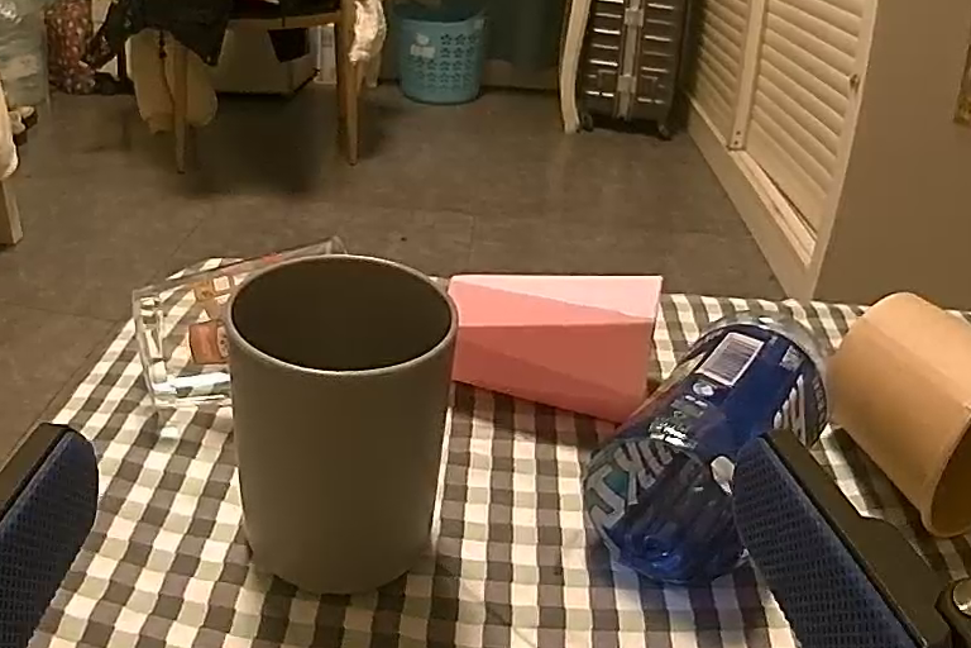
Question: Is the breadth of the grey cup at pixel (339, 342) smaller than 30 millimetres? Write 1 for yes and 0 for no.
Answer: 0

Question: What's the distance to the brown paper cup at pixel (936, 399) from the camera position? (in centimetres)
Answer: 25.0 centimetres

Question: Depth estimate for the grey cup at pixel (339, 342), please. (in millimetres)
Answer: 267 millimetres

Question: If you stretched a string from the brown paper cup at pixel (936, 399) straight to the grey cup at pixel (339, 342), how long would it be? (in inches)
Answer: 9.2 inches

